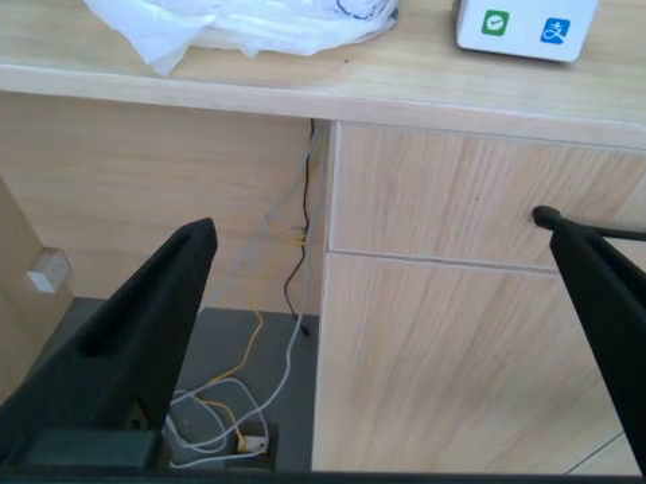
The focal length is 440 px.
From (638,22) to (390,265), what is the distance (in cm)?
35.2

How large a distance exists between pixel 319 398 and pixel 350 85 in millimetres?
447

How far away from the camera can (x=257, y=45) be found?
0.288m

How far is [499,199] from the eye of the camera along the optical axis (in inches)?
13.06

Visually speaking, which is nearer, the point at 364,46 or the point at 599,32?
the point at 364,46

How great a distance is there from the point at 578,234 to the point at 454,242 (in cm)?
24.7

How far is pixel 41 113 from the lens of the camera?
0.959 metres

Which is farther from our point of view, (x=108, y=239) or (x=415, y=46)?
(x=108, y=239)

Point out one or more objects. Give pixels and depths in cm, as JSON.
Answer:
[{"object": "drawers", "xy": [464, 188], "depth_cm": 32.8}]

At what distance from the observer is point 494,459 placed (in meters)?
0.712

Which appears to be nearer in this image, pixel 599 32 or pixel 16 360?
pixel 599 32

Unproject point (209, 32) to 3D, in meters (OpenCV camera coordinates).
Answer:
(-0.071, -0.132, 0.289)

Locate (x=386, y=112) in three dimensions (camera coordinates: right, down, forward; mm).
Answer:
(43, -86, 295)

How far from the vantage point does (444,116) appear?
11.51 inches

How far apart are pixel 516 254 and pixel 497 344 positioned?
0.146 metres

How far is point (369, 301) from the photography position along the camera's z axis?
1.440 feet

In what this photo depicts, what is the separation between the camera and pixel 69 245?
1251 mm

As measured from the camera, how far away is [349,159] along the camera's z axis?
0.320 m
